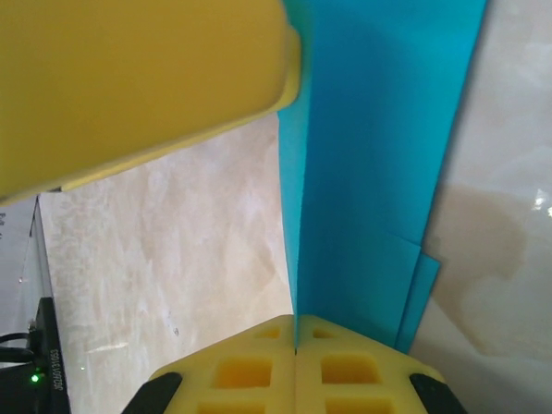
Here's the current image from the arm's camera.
Gripper-view vertical move to the paper near x=370, y=154:
Up.
lateral correction for the paper near x=370, y=154:
Right.
